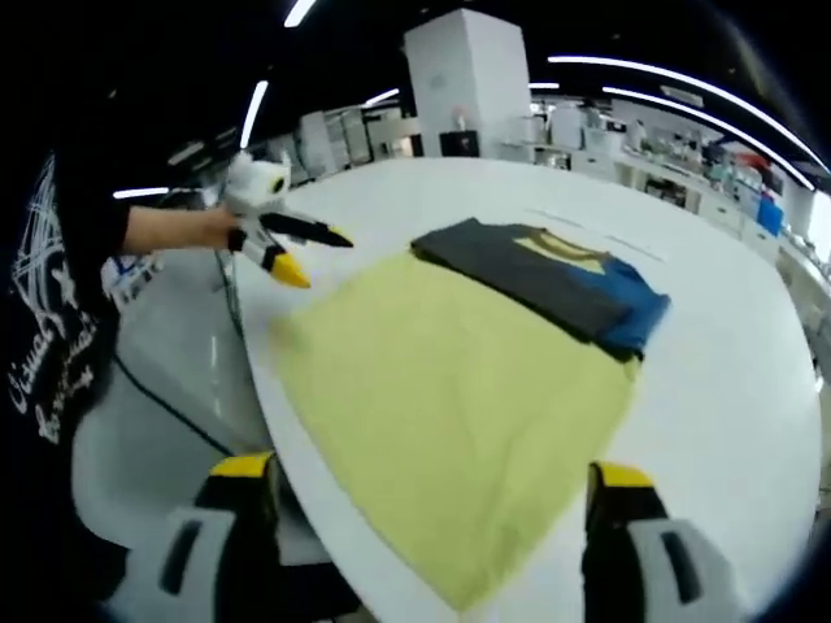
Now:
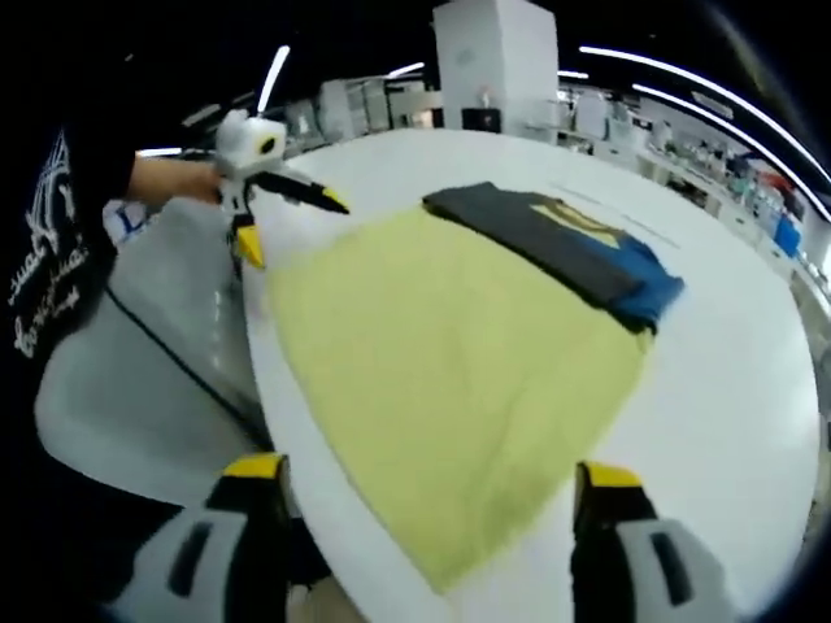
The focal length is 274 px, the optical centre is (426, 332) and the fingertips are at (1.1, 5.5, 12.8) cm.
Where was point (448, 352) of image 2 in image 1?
[448, 401]
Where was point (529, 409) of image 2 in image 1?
[526, 450]
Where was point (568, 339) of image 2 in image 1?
[558, 379]
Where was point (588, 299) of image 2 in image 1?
[576, 334]
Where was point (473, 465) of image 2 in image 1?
[478, 504]
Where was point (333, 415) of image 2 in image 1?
[345, 464]
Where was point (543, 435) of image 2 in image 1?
[540, 472]
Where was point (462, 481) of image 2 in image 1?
[469, 518]
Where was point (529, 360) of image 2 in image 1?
[523, 403]
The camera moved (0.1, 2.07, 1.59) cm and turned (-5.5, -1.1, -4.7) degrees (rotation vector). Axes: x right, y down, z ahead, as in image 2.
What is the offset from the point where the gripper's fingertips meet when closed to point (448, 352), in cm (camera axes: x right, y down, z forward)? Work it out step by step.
Same point in image 1: (448, 401)
Lens distortion: too large to triangulate
Estimated depth ≈ 18.9 cm
Right of the camera = (x − centre x) × depth / focal length = (448 − 426) × 18.9 / 274 = 1.5 cm
Down from the camera = (y − centre y) × depth / focal length = (352 − 332) × 18.9 / 274 = 1.4 cm
From the fingertips = (right, down, depth) − fingertips = (1.5, 1.4, 18.9) − (1.1, 5.5, 12.8) = (0.4, -4.1, 6.1) cm
Would the fingertips close on that exact spot? no
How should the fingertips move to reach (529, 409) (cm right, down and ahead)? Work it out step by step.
Same point in image 1: (526, 450)
Lens distortion: too large to triangulate
Estimated depth ≈ 15.2 cm
Right of the camera ≈ 6.2 cm
Down from the camera ≈ 4.6 cm
From the fingertips = (right, down, depth) − fingertips = (6.2, 4.6, 15.2) − (1.1, 5.5, 12.8) = (5.1, -0.9, 2.4) cm
Would the fingertips close on that exact spot? no
